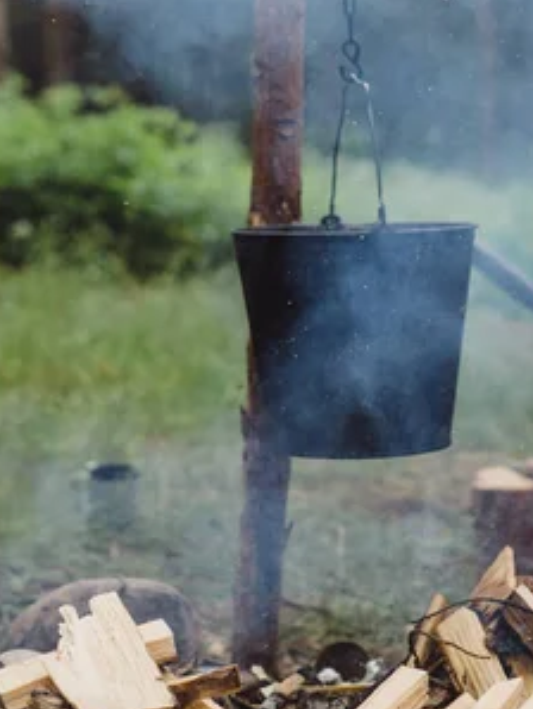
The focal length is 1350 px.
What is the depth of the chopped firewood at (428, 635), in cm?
393.9
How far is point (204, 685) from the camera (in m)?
3.735
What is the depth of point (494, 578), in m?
4.164
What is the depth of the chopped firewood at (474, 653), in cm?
381.8
